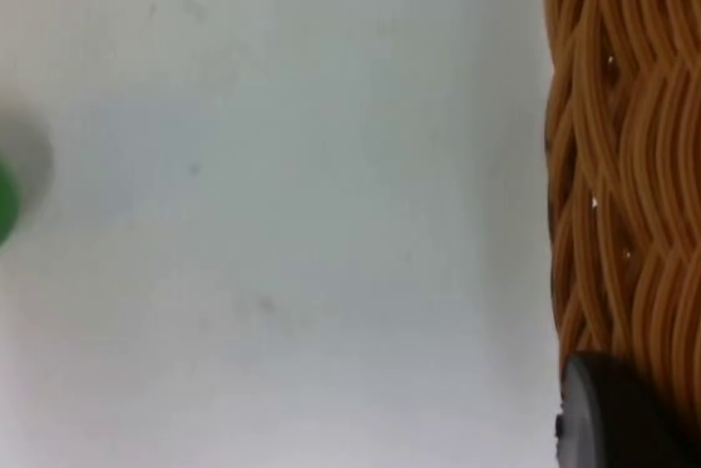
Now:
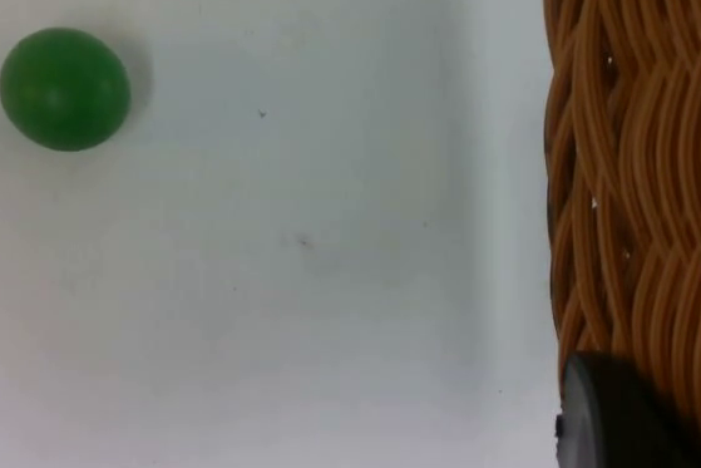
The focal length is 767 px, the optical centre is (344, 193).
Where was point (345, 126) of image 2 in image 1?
[295, 166]
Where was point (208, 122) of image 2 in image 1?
[128, 194]
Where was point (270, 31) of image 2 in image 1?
[189, 71]
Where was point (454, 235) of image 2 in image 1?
[440, 268]
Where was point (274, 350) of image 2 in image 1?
[242, 440]
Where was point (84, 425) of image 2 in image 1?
out of view
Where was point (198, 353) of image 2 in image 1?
[153, 460]
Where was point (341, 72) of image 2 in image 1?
[283, 103]
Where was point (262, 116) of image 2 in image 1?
[193, 173]
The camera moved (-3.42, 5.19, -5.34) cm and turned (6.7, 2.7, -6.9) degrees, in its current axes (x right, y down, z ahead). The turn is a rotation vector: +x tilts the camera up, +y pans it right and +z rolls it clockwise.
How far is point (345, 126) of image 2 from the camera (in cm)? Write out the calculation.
Same point in image 1: (295, 166)
Lens distortion: small
Without the rotation = (295, 166) rotated by (-6.7, -2.7, 6.9) degrees = (257, 248)
Parallax in y = 248 - 126 = 122 px
Pixels from centre = 248 - 193 = 55 px
Depth = (focal length * move down - pixels from centre * move ahead) / parallax = (767 * 5.19 - 55 * (-5.34)) / 122 = (3980.73 - (-293.7)) / 122 = 4274.43 / 122 = 35.0 cm
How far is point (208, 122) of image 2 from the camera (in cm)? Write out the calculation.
Same point in image 1: (128, 194)
Lens distortion: small
Without the rotation = (128, 194) rotated by (-6.7, -2.7, 6.9) degrees = (83, 256)
Parallax in y = 256 - 122 = 134 px
Pixels from centre = 256 - 193 = 63 px
Depth = (focal length * move down - pixels from centre * move ahead) / parallax = (767 * 5.19 - 63 * (-5.34)) / 134 = (3980.73 - (-336.42)) / 134 = 4317.15 / 134 = 32.2 cm
